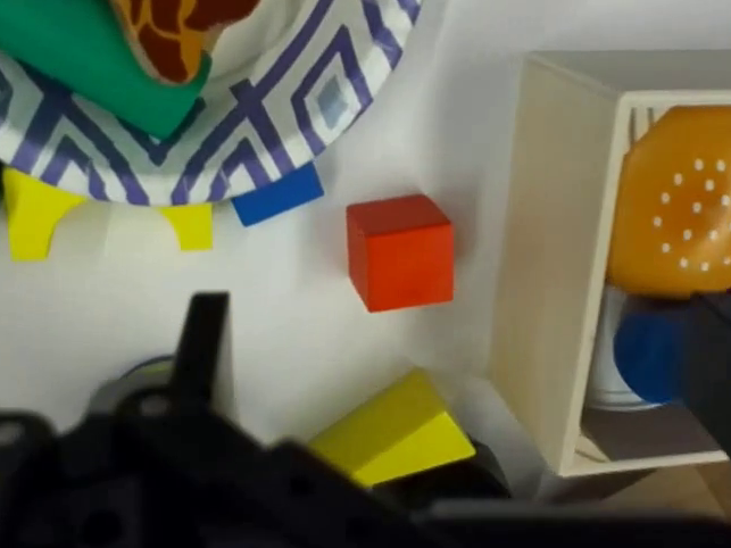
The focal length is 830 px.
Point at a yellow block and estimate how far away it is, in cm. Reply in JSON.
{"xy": [398, 437], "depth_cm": 30.7}
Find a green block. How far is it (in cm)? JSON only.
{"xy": [44, 18], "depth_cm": 22.3}
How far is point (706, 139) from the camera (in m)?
0.25
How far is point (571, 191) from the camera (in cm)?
26.3
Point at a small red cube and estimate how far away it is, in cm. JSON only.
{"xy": [398, 229], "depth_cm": 27.7}
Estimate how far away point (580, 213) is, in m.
0.26
